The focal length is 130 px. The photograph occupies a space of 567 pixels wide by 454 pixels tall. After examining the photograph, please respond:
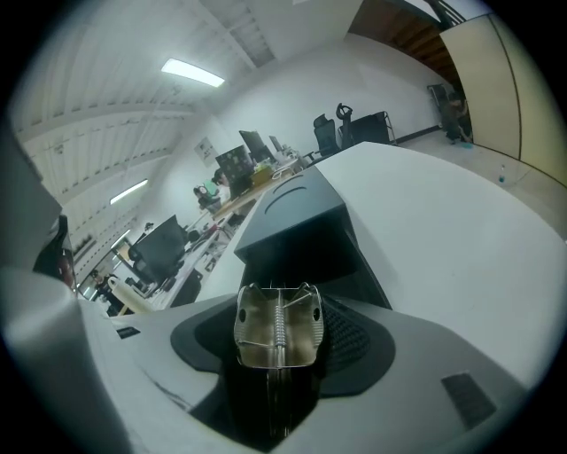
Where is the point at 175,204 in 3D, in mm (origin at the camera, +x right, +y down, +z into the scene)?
(-4052, -905, 4329)

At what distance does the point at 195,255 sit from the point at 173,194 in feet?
16.701

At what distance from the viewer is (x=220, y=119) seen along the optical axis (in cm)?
284.4

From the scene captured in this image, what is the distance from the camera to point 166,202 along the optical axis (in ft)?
14.185

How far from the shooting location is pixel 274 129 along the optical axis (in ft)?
9.786

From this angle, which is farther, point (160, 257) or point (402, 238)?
point (160, 257)

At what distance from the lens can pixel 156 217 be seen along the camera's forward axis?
476.5cm

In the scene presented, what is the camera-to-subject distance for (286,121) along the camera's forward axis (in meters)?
2.863

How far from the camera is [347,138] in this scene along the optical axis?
1498mm

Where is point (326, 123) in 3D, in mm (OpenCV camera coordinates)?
(911, -2120, 2251)

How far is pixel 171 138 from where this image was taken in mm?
3109

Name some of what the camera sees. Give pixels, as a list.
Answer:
- small metal spring clip (278, 326)

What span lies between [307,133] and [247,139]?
2.329 metres

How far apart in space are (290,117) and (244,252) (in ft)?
12.595

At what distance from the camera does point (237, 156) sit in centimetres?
134.4

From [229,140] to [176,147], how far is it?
74.61 inches

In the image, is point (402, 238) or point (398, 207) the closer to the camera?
point (402, 238)

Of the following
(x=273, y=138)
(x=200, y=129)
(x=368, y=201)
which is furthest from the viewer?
(x=200, y=129)
